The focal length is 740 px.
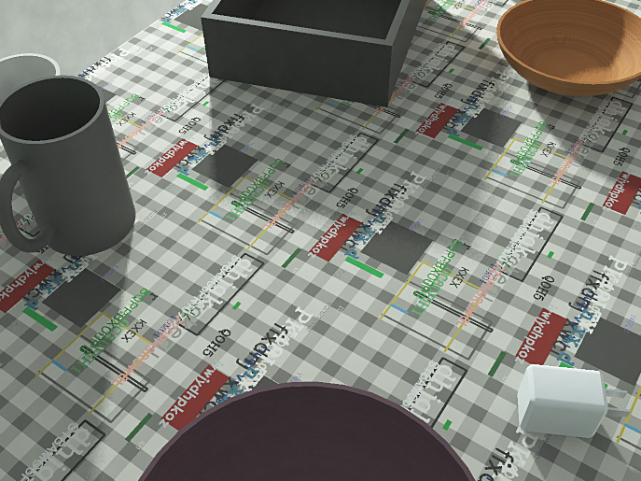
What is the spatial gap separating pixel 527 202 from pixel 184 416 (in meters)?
0.316

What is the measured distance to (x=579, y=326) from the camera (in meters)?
0.518

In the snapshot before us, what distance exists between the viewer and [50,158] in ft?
1.607

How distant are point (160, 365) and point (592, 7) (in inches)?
21.21

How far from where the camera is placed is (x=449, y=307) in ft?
1.738

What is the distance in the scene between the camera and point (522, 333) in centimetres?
51.4

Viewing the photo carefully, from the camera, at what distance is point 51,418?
473mm

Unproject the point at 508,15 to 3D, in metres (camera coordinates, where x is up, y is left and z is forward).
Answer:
(0.216, -0.180, 0.713)

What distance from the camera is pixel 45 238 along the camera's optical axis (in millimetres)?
536

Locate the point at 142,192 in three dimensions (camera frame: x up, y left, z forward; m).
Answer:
(0.039, 0.147, 0.609)

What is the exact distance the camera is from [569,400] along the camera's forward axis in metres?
0.439

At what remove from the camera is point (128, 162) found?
635 millimetres

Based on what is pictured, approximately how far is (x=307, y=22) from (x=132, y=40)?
182 mm

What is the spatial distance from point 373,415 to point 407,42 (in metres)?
0.421

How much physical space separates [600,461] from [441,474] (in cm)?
11.6

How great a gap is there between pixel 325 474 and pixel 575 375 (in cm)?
16.1

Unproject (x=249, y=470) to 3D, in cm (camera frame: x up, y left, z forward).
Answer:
(-13.3, 4.1, 42.9)

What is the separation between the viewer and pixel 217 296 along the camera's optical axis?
1.764 ft
